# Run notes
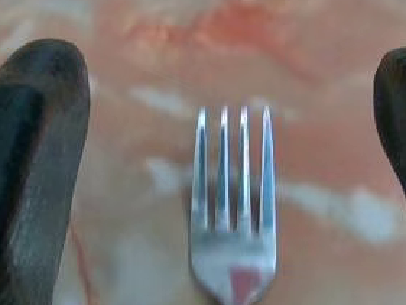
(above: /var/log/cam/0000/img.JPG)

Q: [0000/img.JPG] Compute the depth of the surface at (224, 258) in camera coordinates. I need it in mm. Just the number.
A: 147
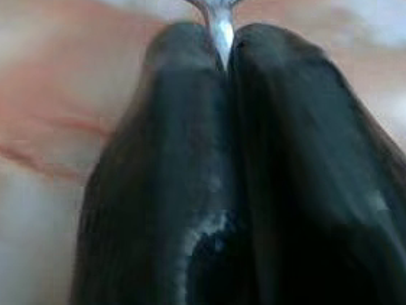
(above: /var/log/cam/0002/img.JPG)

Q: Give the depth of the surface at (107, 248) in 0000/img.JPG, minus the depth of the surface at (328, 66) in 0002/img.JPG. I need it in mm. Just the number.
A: 70
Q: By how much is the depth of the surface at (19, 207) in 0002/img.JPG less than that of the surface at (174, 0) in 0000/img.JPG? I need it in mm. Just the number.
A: 97
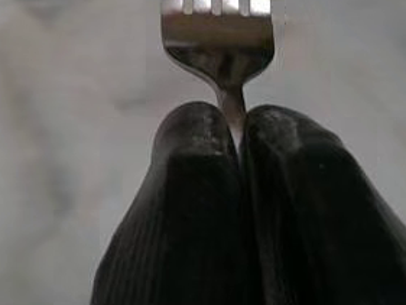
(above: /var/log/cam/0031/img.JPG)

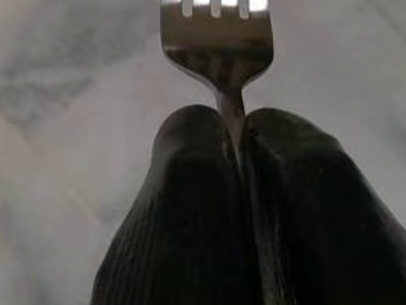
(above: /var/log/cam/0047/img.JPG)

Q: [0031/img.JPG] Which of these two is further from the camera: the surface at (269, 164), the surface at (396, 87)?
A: surface at (396, 87)
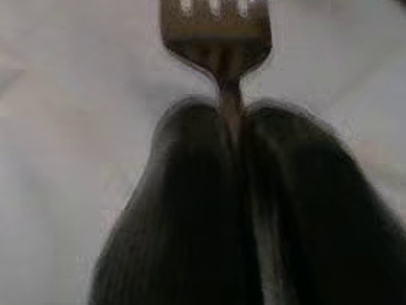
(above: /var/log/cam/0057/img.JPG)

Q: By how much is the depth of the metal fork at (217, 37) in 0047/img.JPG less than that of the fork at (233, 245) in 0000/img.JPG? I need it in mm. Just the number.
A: 34
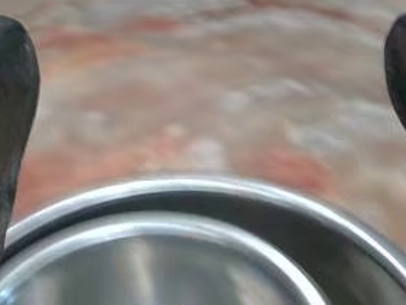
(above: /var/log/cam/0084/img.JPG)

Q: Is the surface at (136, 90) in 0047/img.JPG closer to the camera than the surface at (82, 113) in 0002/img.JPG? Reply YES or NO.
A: NO.
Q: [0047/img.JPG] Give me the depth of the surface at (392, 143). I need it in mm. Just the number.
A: 738
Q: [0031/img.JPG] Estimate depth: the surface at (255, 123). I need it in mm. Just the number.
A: 87
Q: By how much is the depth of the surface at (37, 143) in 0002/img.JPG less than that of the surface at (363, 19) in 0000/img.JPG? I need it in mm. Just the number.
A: 82
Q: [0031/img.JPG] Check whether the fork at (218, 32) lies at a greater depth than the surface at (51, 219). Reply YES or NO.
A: NO.
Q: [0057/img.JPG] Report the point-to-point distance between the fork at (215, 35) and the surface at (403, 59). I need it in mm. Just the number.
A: 739
